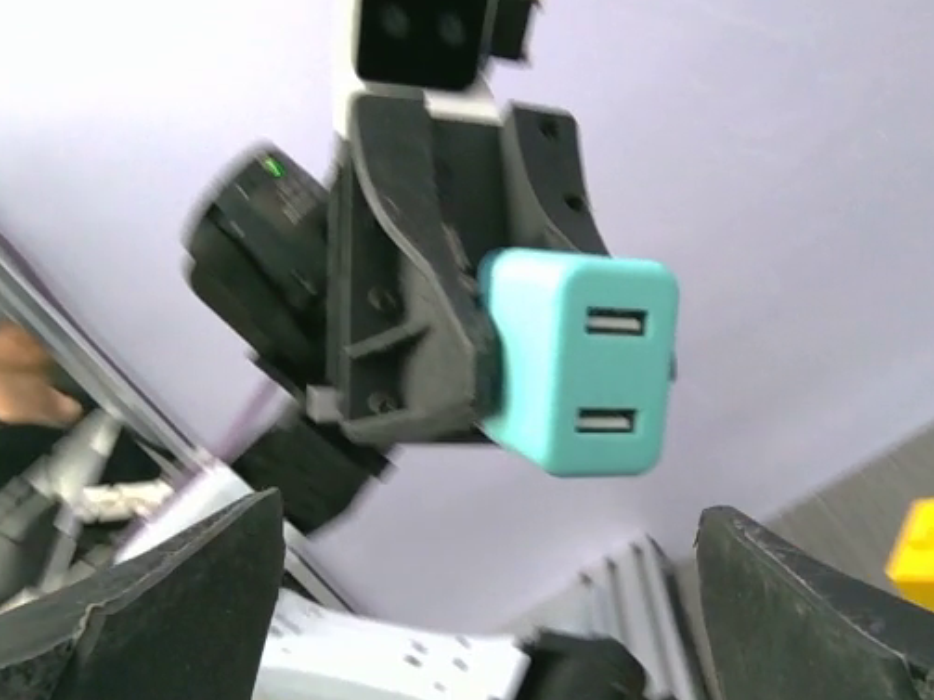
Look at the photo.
Input: How far is the fingertip position from the blue charger at column 583, row 309?
Output: My estimate: 42mm.
